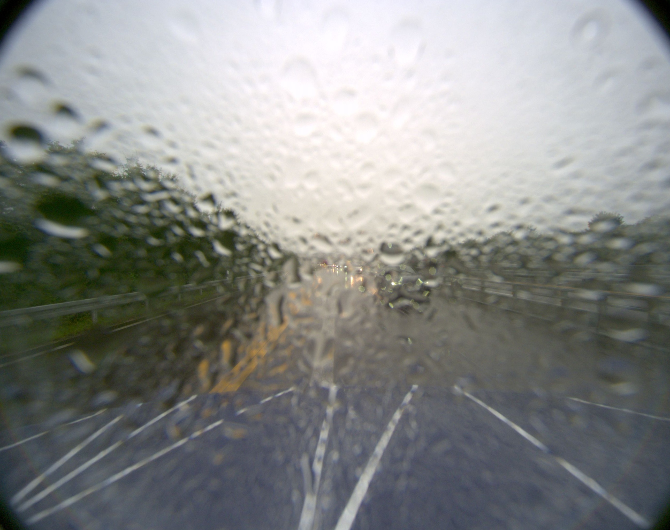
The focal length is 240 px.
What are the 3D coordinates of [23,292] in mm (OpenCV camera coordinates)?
(-10484, 836, 7874)

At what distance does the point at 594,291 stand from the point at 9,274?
2320 centimetres

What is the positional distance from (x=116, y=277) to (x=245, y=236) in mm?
21117

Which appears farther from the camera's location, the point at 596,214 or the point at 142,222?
the point at 596,214

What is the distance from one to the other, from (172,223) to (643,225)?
52.7 m

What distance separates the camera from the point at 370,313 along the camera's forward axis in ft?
25.7

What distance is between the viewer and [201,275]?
61.0ft

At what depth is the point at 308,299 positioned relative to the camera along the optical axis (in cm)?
1167

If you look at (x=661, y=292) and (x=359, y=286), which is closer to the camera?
(x=661, y=292)

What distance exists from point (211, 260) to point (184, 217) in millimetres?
4891

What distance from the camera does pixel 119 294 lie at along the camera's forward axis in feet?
35.1

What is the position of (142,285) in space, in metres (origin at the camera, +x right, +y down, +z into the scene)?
(-10.21, 0.94, 12.37)

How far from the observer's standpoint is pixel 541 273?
46.4 feet

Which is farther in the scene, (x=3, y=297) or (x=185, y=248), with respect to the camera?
(x=185, y=248)

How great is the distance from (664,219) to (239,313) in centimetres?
4769

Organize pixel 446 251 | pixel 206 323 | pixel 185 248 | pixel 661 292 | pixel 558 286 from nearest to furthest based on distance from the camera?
1. pixel 206 323
2. pixel 661 292
3. pixel 558 286
4. pixel 185 248
5. pixel 446 251

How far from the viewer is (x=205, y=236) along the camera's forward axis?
1969cm

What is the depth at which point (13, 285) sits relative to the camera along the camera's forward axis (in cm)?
760

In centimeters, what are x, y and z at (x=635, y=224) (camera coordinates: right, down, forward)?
(3982, -578, 3131)

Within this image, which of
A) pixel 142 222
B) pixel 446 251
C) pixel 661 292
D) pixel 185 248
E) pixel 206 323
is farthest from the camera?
pixel 446 251

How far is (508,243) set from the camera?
5131 cm

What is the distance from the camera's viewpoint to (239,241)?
2934 centimetres

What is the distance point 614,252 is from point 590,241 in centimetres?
445
